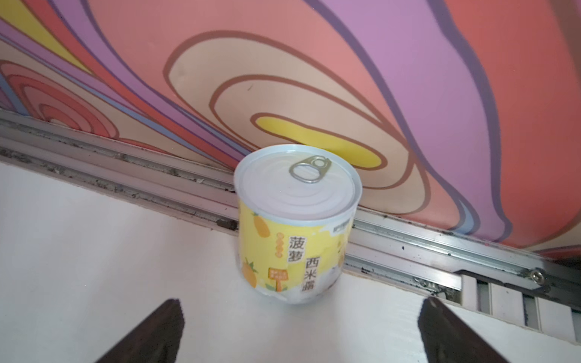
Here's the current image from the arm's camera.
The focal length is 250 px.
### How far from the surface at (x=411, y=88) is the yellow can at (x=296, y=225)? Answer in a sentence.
The Euclidean distance from the yellow can at (x=296, y=225) to the surface at (x=411, y=88) measures 81 millimetres.

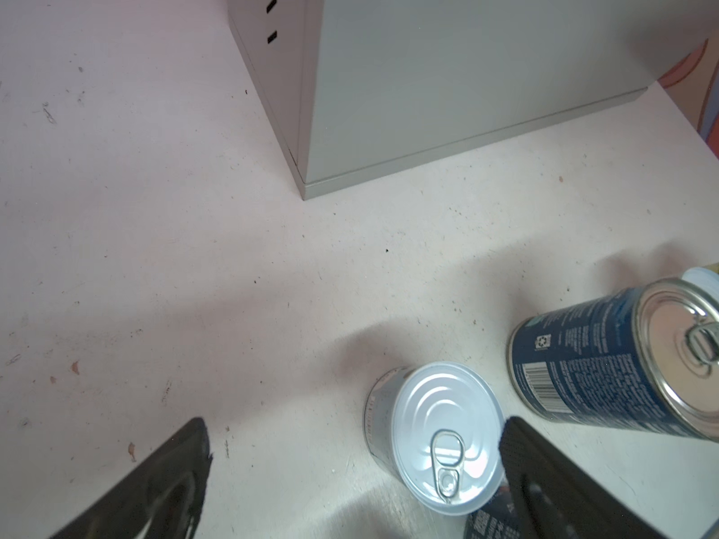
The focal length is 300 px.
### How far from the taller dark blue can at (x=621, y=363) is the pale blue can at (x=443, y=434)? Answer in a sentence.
The Euclidean distance from the pale blue can at (x=443, y=434) to the taller dark blue can at (x=621, y=363) measures 110 millimetres.

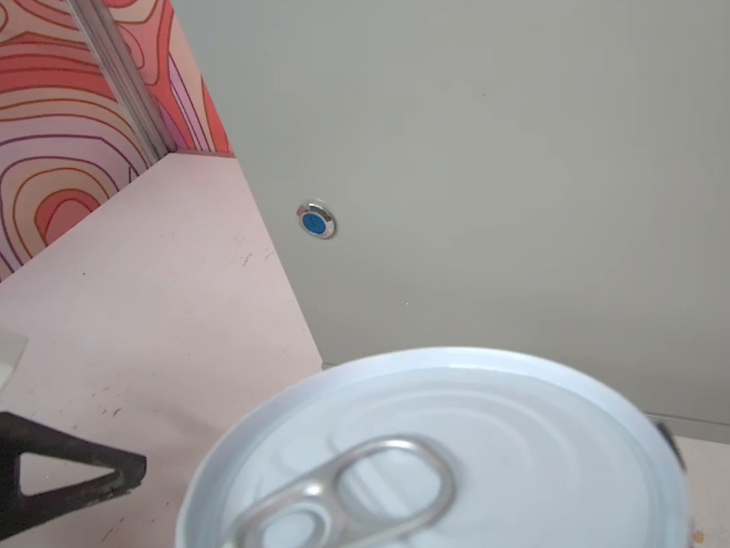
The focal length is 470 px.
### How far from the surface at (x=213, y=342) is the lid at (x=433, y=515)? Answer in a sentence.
The Euclidean distance from the lid at (x=433, y=515) to the surface at (x=213, y=342) measures 474 millimetres.

